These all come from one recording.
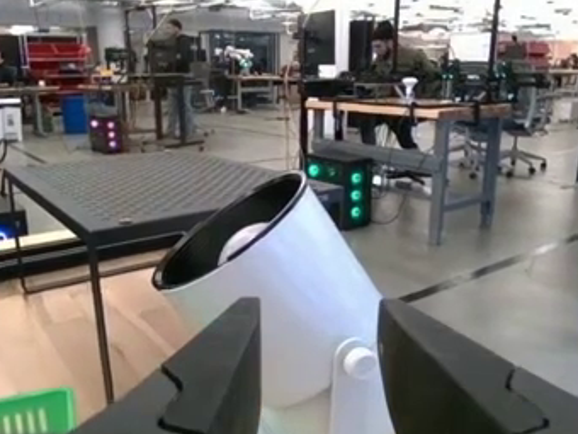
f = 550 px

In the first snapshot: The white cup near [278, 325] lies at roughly 0.9 feet from the camera.
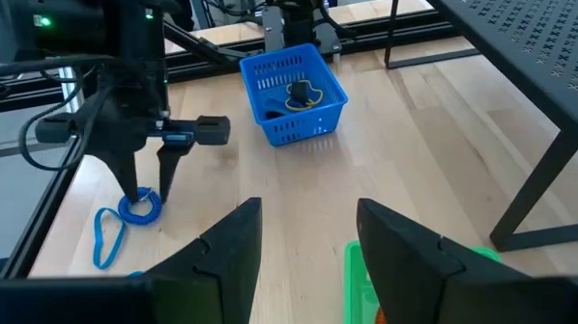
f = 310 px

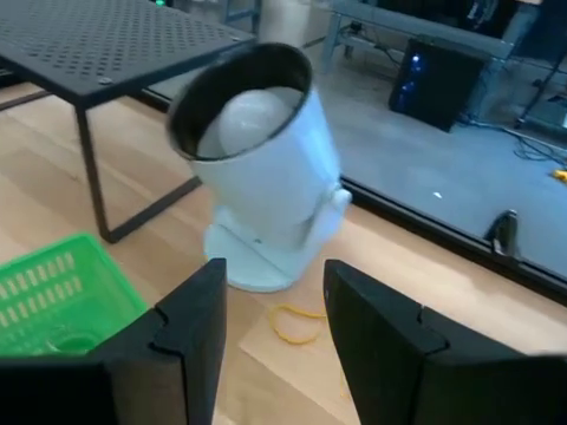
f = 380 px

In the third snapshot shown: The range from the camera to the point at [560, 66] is 10.0 feet.
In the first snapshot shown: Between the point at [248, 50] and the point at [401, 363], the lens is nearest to the point at [401, 363].
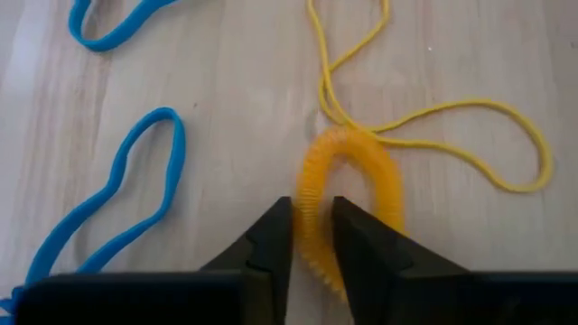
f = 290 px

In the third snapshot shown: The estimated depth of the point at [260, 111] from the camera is 0.9 feet.
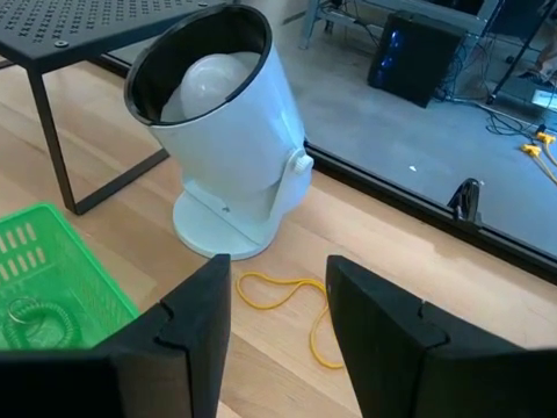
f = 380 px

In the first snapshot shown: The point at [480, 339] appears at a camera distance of 7.3 feet.
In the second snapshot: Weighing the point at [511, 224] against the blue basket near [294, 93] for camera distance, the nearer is the point at [511, 224].
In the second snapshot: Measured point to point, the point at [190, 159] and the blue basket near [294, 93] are 0.6 feet apart.
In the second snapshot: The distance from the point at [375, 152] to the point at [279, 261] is 0.6 feet.
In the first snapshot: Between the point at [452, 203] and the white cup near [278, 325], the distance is 11.0 feet.
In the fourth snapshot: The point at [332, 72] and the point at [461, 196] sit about 0.2 feet from each other.
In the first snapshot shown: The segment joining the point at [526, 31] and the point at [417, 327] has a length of 17.9 feet.
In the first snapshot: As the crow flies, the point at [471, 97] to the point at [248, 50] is 7.7 feet.
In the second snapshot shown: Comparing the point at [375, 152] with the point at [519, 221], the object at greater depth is the point at [375, 152].
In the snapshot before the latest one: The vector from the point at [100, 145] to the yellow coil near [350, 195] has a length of 0.3 feet.
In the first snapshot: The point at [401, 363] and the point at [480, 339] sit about 7.5 feet from each other.
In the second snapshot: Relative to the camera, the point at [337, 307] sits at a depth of 0.9 feet.
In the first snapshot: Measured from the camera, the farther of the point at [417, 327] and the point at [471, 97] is the point at [471, 97].
